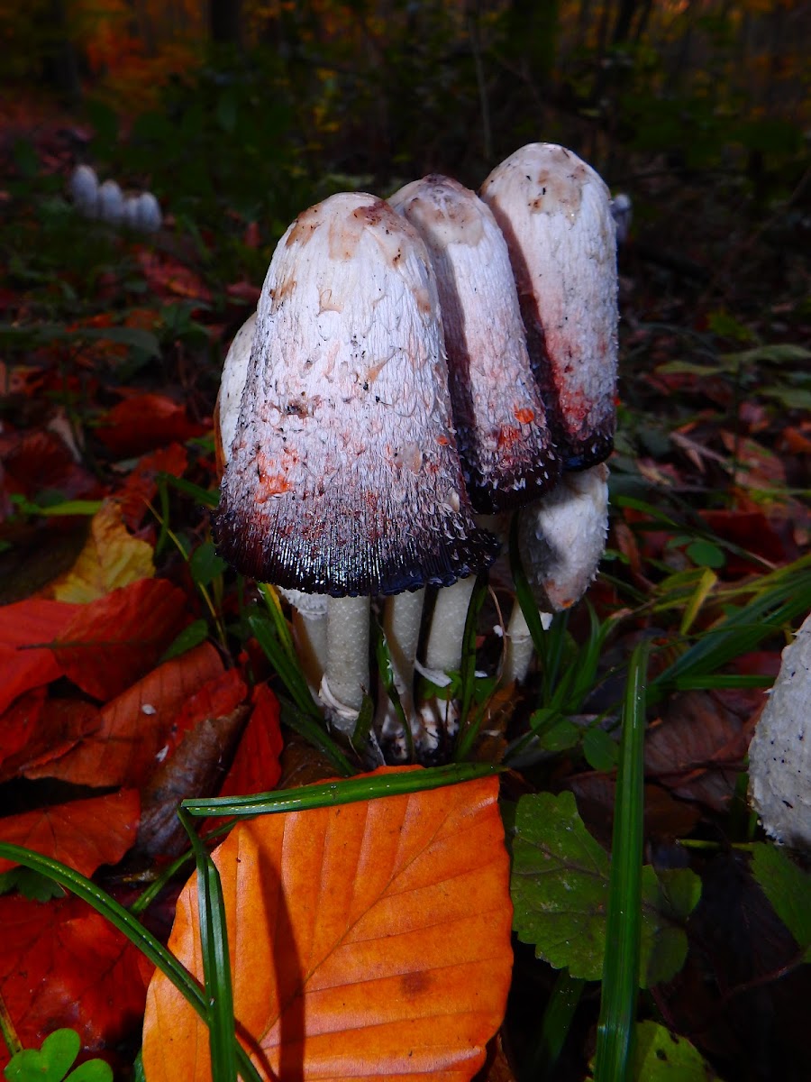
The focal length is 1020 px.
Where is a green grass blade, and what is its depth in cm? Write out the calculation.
Location: (341, 791)
Opposite edges: (182, 806), (499, 769)
Apparent size = √((499 − 182)² + (806 − 769)²) = 319 px
True size ≈ 6.8 cm
Distance = focal length × true size / apparent size = 1020 × 6.8 / 319 = 21.7 cm
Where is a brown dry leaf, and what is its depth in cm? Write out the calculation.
Location: (136, 725)
Opposite edges: (74, 781), (216, 651)
Apparent size = √((216 − 74)² + (781 − 651)²) = 193 px
True size ≈ 5.2 cm
Distance = focal length × true size / apparent size = 1020 × 5.2 / 193 = 27.5 cm
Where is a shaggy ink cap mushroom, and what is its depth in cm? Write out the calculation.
Location: (347, 417)
Opposite edges: (344, 196), (350, 595)
Apparent size = √((350 − 344)² + (595 − 196)²) = 399 px
True size ≈ 7.9 cm
Distance = focal length × true size / apparent size = 1020 × 7.9 / 399 = 20.2 cm
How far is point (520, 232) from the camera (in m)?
0.230
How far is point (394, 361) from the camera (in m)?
0.200
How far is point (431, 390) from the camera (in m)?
0.204
